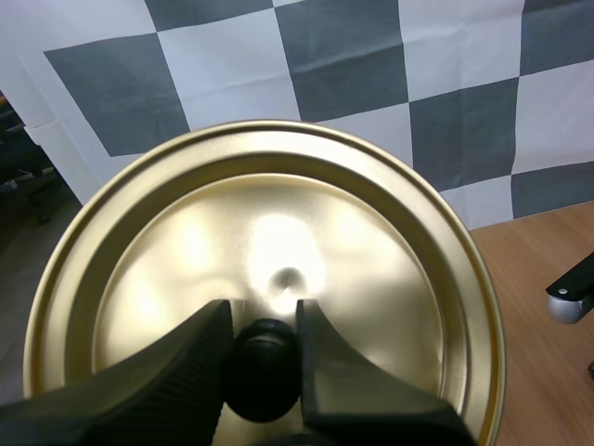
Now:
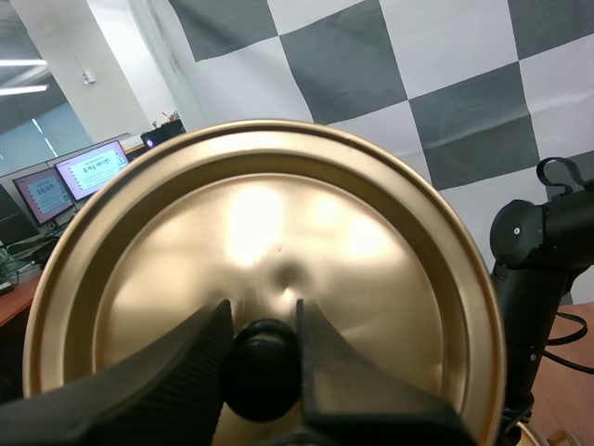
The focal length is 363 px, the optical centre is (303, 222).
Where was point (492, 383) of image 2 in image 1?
moved
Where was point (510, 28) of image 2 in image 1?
out of view
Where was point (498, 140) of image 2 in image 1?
[370, 71]
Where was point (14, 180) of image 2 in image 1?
out of view
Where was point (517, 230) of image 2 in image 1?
hidden
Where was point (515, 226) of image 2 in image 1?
hidden
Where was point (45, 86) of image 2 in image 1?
out of view
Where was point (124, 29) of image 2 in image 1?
out of view
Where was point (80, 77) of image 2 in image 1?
out of view
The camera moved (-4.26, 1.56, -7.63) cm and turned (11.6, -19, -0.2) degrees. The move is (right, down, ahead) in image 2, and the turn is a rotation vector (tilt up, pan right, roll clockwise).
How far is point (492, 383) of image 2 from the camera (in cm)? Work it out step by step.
Same point in image 1: it moved, so can't triangulate
Depth ~ 13.3 cm
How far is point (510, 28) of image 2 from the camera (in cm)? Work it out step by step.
Same point in image 1: out of view, so can't triangulate
Depth ~ 49.0 cm
